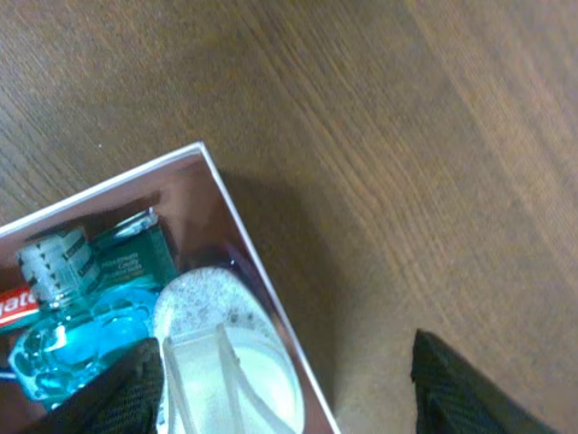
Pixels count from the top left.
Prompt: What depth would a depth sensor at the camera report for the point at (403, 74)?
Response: Around 26 centimeters

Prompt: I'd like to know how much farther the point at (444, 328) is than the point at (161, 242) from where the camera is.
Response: Around 5 centimeters

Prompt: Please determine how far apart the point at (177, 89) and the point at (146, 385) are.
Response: Around 19 centimeters

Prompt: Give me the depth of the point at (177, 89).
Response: Around 24 centimeters

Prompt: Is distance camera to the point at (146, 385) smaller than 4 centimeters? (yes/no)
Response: No

